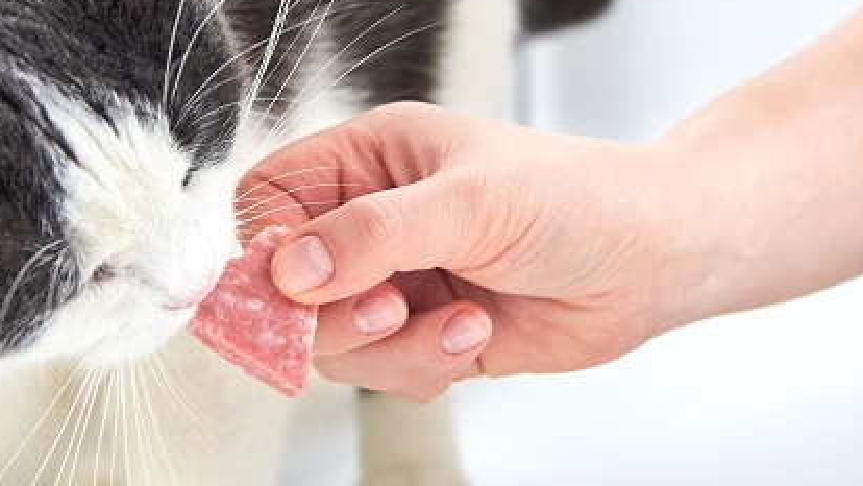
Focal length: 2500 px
Compared with point (169, 186), point (818, 134) is farther from the lens by 12.0 cm.
Seen from the camera, point (795, 203) lies at a depth of 75.1 cm.
The estimated depth of the pink meat @ (259, 320) from the camera is 67.9 cm.
The camera is separated from point (159, 155) by 63.6 cm.
A straight line from the pink meat @ (259, 320) to point (159, 155) would be 6.5 cm long.
